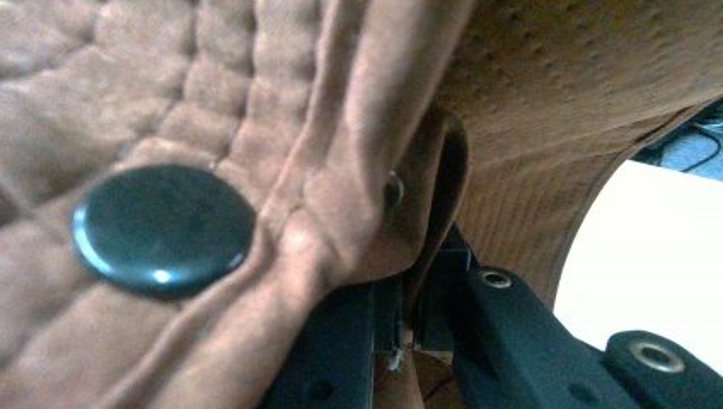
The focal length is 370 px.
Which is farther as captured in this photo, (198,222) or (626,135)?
(626,135)

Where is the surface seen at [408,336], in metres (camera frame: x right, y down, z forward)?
(0.011, 0.031, 0.087)

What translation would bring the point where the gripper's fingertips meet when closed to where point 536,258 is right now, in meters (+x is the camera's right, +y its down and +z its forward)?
(0.068, 0.017, 0.049)

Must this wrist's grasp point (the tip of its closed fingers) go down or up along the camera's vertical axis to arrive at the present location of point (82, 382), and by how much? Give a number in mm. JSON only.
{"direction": "down", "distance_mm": 18}

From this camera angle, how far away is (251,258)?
0.201 feet

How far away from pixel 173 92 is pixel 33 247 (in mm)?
34

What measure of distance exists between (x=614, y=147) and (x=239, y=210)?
115mm

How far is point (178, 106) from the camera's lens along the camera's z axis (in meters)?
0.07

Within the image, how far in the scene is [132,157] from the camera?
0.07 meters

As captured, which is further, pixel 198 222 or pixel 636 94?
pixel 636 94

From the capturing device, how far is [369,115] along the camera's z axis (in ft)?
0.20

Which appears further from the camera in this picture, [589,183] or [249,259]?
[589,183]

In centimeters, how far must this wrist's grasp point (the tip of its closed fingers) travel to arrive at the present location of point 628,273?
37.0

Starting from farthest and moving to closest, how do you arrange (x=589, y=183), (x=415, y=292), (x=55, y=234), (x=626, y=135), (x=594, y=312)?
(x=594, y=312), (x=589, y=183), (x=626, y=135), (x=415, y=292), (x=55, y=234)

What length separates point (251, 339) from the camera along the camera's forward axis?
5.5 cm

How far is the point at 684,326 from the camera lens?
1.013 ft

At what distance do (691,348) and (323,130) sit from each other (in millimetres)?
375

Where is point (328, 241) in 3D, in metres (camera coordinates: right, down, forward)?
(-0.006, 0.006, 0.064)

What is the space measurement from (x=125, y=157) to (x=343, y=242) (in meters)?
0.04

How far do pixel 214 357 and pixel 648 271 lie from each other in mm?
438

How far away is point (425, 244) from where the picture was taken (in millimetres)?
80

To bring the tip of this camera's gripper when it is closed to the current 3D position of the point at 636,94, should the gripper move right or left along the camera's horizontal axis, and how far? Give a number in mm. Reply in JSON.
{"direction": "right", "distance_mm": 58}

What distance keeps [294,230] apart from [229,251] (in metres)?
0.01

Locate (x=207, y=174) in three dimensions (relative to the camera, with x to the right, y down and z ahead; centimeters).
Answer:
(-2.8, -0.5, 6.7)

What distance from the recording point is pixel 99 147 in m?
0.07

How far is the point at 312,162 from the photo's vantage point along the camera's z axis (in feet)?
0.21

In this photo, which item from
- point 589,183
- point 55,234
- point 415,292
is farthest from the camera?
point 589,183
